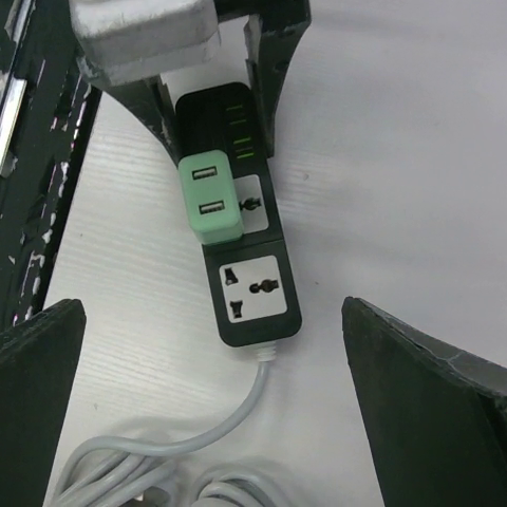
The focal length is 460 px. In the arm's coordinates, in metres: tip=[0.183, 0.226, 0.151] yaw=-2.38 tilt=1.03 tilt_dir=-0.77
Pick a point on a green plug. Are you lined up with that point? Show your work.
Green plug: at (206, 176)
Spot straight below the gripper: (226, 312)
Gap right in the picture ≈ -0.007 m
Gap up in the picture ≈ 0.066 m
Picture right, in the arm's axes = (cos(yaw), sin(yaw)) = (cos(-2.38), sin(-2.38)) = (-0.724, -0.690)
Picture up, in the arm's axes = (-sin(yaw), cos(yaw)) = (0.690, -0.724)
Move = gap right × picture right + gap up × picture up = -0.007 × (-0.724, -0.690) + 0.066 × (0.690, -0.724) = (0.051, -0.043) m
Target = tip + move = (0.183, 0.226) + (0.051, -0.043) = (0.234, 0.183) m
Length of the move = √(0.051² + (-0.043)²) = 0.067 m
Lined up (within 0.02 m)? 0.067 ≥ 0.02, so no
